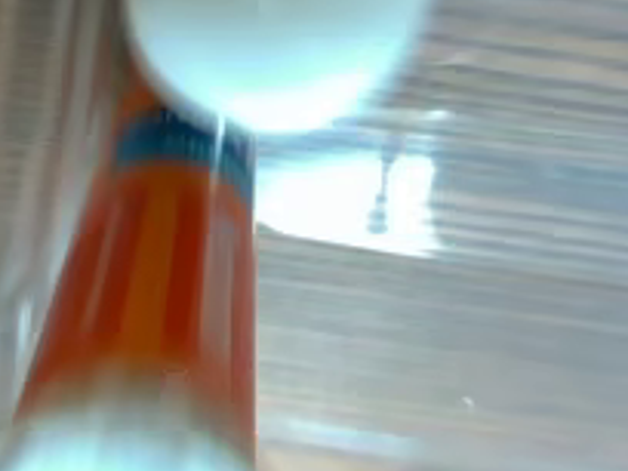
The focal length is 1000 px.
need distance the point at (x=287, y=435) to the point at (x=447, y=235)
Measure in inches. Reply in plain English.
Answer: The actual distance between the point at (x=287, y=435) and the point at (x=447, y=235) is close to 2.7 in.
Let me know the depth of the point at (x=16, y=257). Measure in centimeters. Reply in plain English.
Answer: The range from the camera to the point at (x=16, y=257) is 23.7 cm.
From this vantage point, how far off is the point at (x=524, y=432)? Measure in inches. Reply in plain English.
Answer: Along the camera's viewing axis, the point at (x=524, y=432) is 10.8 in out.
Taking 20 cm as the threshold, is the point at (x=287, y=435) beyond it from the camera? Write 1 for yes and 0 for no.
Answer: 1
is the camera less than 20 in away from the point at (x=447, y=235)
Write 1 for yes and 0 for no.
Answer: 1
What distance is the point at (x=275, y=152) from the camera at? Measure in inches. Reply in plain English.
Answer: In this image, the depth of the point at (x=275, y=152) is roughly 9.1 in.
